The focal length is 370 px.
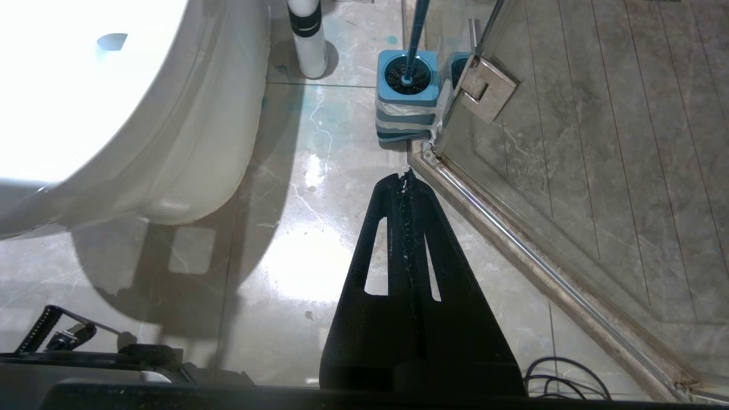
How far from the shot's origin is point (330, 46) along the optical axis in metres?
0.81

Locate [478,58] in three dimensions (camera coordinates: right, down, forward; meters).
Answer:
(0.127, -0.167, 0.418)

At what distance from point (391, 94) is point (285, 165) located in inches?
10.50

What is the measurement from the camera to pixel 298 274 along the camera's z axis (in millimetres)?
656

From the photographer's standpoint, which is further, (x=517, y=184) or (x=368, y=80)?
(x=368, y=80)

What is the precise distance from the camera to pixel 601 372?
1.954 feet

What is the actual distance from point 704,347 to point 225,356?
706 millimetres

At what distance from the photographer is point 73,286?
651 mm

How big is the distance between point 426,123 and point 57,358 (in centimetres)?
59.0

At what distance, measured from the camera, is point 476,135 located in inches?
20.90

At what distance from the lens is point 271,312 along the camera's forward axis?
2.091ft

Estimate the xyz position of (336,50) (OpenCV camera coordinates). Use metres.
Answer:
(-0.068, -0.338, 0.803)

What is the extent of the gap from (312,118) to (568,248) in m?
0.52

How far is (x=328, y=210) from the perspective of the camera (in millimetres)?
691

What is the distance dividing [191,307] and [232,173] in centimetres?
24.6

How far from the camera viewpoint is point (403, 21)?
82.0cm

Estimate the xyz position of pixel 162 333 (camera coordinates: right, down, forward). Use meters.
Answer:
(-0.353, 0.221, 0.628)

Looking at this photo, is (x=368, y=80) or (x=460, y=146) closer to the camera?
(x=460, y=146)

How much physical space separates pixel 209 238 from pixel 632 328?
0.73 meters

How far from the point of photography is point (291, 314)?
25.04 inches
